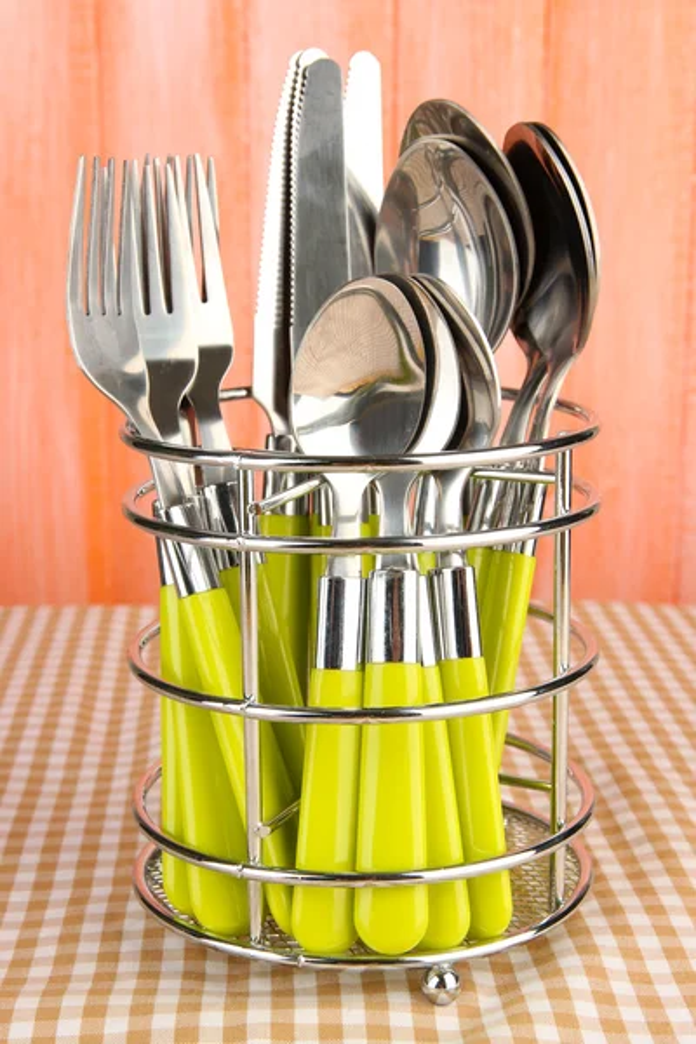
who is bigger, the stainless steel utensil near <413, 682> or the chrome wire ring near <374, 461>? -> the stainless steel utensil
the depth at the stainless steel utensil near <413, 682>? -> ~50.1 cm
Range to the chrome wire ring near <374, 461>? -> ~48.5 cm
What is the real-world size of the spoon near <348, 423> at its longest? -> ~16.1 cm
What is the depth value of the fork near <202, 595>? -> ~52.6 cm
